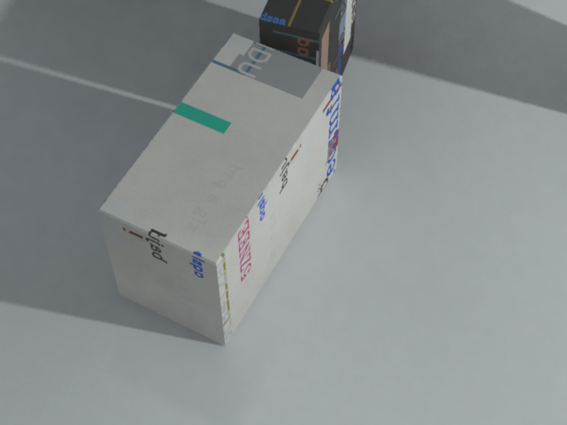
the box seen at x=224, y=186 camera depth	467 millimetres
the surface at x=67, y=131 depth estimate	582 millimetres
sensor-to-surface at x=35, y=317 distance	517 millimetres
estimated 3D distance, the surface at x=300, y=217 to the box seen at x=224, y=186	81 millimetres
